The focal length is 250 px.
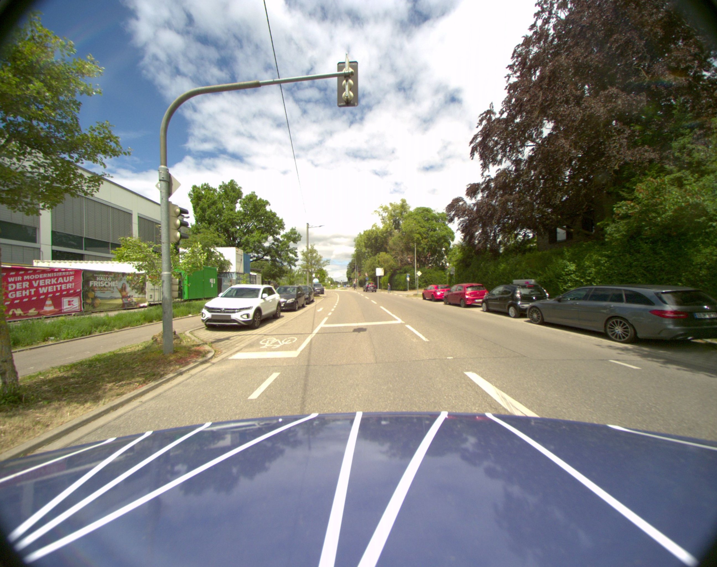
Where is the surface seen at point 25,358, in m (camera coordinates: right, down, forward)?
(-7.32, 1.56, 5.50)

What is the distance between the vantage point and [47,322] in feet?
34.0

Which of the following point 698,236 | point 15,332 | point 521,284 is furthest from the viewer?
point 521,284

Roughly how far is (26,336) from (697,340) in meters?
15.3

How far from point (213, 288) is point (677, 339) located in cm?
2705

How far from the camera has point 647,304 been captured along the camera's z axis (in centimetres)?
588

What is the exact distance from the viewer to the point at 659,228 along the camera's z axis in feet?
29.5

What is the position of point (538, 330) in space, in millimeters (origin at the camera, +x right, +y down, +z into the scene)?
(6154, 1513, 8695)

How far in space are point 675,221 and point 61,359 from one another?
17.4m

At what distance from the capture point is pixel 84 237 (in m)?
20.7

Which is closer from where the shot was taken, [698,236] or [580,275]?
[698,236]

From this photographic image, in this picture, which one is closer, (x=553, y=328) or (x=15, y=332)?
(x=15, y=332)

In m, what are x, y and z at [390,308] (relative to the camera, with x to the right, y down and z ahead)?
(1.76, 1.30, 14.63)

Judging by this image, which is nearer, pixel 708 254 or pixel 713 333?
pixel 713 333

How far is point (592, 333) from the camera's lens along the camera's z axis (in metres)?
7.05

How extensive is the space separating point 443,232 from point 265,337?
41.5 meters

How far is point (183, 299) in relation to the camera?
1913 cm

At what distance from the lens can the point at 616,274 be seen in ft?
34.0

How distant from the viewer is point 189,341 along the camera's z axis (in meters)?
7.17

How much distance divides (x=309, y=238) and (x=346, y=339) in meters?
24.7

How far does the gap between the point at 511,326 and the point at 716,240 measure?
20.6 ft

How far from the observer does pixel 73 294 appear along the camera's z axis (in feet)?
36.8

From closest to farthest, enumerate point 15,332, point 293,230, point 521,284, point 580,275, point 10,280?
point 15,332 → point 10,280 → point 580,275 → point 521,284 → point 293,230
